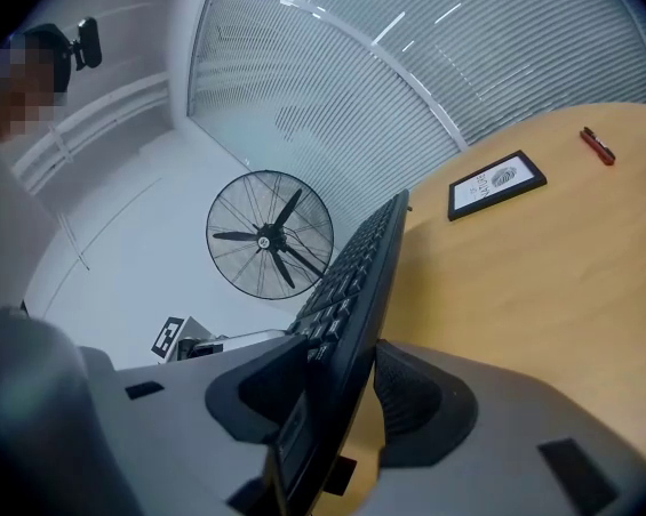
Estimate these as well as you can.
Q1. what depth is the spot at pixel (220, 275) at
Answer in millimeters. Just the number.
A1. 1077

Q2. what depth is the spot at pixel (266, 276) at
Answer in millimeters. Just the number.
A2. 1009

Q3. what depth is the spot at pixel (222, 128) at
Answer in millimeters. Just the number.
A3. 952

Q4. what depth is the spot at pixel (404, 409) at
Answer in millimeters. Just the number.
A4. 59

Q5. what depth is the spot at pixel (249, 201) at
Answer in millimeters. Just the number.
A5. 889

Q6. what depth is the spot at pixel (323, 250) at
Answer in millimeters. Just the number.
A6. 1019

